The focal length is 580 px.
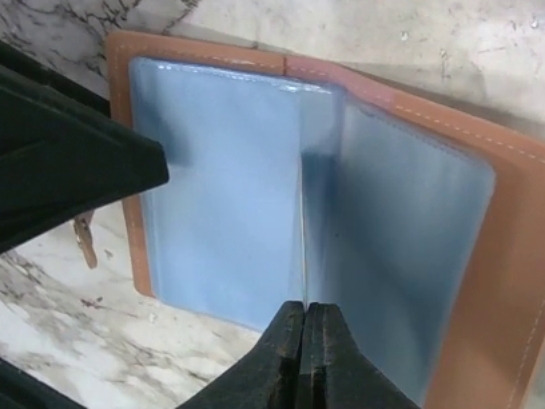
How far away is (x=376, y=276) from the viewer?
0.578ft

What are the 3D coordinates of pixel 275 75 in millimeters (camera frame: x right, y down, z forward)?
(2, -38, 177)

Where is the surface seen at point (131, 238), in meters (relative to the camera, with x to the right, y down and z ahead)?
(-0.053, 0.013, 0.230)

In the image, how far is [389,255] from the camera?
0.171 metres

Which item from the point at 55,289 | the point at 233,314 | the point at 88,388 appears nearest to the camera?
the point at 233,314

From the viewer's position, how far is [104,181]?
7.14 inches

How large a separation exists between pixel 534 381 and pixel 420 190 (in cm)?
8.3

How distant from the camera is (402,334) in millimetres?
178

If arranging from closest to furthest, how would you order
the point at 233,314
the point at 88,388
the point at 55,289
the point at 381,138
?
the point at 381,138
the point at 233,314
the point at 55,289
the point at 88,388

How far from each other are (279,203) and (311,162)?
0.061 ft

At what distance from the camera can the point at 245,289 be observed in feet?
0.676

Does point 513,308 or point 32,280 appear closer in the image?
point 513,308

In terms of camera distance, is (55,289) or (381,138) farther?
(55,289)

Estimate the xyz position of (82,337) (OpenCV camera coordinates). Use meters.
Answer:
(-0.091, 0.064, 0.287)

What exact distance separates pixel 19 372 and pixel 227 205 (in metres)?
0.202

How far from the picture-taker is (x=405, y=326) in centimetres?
17.7

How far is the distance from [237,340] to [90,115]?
0.112 metres

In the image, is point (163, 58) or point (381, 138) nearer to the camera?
point (381, 138)

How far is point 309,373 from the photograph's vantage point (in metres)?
0.094

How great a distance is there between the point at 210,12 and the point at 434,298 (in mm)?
112

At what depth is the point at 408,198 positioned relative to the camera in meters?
0.161

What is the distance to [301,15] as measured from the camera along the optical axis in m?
0.173

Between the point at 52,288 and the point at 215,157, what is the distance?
13.5 centimetres
